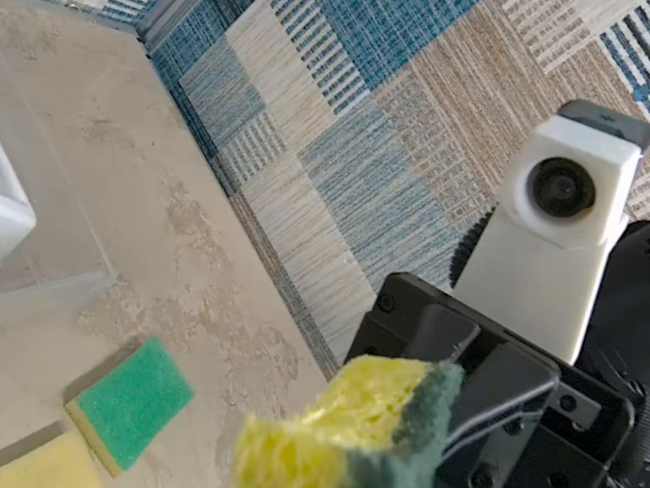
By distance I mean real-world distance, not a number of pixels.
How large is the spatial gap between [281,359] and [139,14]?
0.540m

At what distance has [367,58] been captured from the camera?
0.802 metres

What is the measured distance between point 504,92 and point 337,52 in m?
0.236

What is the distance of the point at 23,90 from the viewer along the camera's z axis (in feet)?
1.963

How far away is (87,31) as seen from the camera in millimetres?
746

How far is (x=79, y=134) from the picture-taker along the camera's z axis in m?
0.635

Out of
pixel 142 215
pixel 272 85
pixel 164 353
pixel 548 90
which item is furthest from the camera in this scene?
pixel 272 85

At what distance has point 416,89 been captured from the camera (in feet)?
2.571

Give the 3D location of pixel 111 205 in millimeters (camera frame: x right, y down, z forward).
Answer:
(-237, -40, 616)

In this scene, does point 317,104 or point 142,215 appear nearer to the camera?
point 142,215

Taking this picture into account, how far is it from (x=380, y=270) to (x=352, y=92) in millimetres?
243

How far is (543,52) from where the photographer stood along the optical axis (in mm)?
718

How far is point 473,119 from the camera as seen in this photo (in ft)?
2.499

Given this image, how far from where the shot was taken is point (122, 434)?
0.464m

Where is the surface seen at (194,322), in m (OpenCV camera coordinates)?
(-0.149, 0.083, 0.631)

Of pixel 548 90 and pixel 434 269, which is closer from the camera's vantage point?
pixel 548 90

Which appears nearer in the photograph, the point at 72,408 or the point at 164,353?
the point at 72,408

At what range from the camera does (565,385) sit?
0.648 ft

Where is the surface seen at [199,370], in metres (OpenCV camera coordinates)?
(-0.136, 0.125, 0.594)

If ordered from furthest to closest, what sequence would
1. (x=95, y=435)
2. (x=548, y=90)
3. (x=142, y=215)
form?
1. (x=548, y=90)
2. (x=142, y=215)
3. (x=95, y=435)

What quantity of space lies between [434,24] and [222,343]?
1.552 feet

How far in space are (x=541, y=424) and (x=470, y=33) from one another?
0.639 m

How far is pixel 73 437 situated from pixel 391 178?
0.536 m
